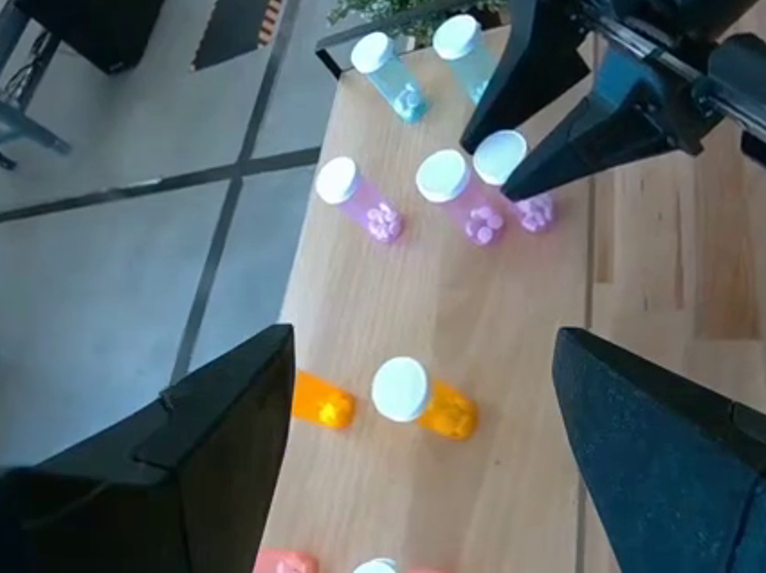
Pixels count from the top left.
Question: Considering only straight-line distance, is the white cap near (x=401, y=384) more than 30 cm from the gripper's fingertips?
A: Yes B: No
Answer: B

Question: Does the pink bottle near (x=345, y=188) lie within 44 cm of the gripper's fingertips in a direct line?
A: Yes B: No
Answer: A

